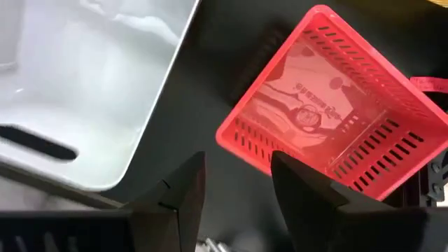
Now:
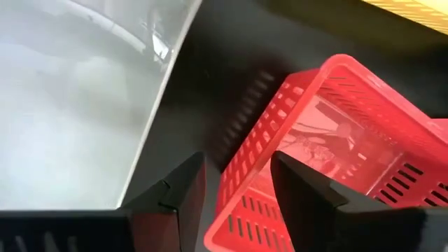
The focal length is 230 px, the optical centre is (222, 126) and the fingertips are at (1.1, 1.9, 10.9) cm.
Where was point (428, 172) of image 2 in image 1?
[404, 125]
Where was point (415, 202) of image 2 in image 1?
[388, 148]
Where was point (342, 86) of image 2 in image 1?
[329, 36]
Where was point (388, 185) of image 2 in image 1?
[370, 136]
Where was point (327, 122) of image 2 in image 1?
[319, 74]
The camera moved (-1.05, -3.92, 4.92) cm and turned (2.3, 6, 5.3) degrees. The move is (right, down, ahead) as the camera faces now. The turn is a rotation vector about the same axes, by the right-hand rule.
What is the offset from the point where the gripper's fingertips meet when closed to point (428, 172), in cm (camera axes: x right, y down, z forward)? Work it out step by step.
Same point in image 1: (404, 125)
Lens distortion: small
Corrected for the turn = (404, 125) rotated by (-2.3, -6, -5.3) degrees = (367, 119)
Disparity in x = 367 - 428 = -61 px
Pixels from centre = 367 - 222 = 145 px
Depth = (focal length * move right - pixels from centre * move ahead) / disparity = (230 * (-1.05) - 145 * 4.92) / (-61) = (-241.5 - 713.4) / (-61) = -954.9 / (-61) = 15.7 cm
Right of the camera: about 14.3 cm
Down from the camera: about 3.2 cm
From the fingertips = (right, down, depth) - fingertips = (14.3, 3.2, 15.7) - (1.1, 1.9, 10.9) = (13.2, 1.3, 4.8) cm
Would the fingertips close on that exact spot? no
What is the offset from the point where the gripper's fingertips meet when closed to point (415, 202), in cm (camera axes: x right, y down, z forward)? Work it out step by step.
Same point in image 1: (388, 148)
Lens distortion: small
Corrected for the turn = (388, 148) rotated by (-2.3, -6, -5.3) degrees = (356, 142)
Disparity in y = 142 - 202 = -60 px
Pixels from centre = 142 - 126 = 16 px
Depth = (focal length * move down - pixels from centre * move ahead) / disparity = (230 * (-3.92) - 16 * 4.92) / (-60) = (-901.6 - 78.72) / (-60) = -980.32 / (-60) = 16.3 cm
Right of the camera: about 13.9 cm
Down from the camera: about 5.5 cm
From the fingertips = (right, down, depth) - fingertips = (13.9, 5.5, 16.3) - (1.1, 1.9, 10.9) = (12.8, 3.6, 5.4) cm
Would the fingertips close on that exact spot? no
